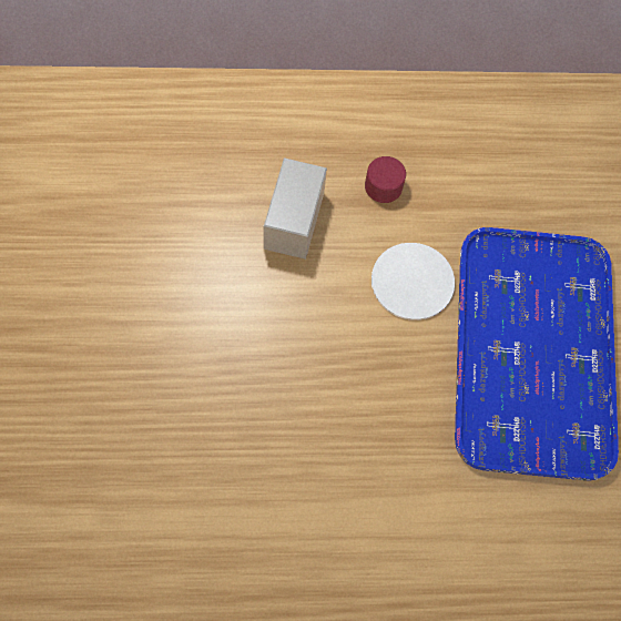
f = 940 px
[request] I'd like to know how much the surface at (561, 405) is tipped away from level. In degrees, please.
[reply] About 0 deg.
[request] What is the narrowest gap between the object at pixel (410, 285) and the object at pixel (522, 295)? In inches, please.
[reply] About 0.2 inches.
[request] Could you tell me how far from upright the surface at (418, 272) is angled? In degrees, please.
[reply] About 90 deg.
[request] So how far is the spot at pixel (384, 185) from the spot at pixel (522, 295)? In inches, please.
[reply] About 7.5 inches.
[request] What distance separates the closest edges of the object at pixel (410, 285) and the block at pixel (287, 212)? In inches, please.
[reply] About 2.8 inches.
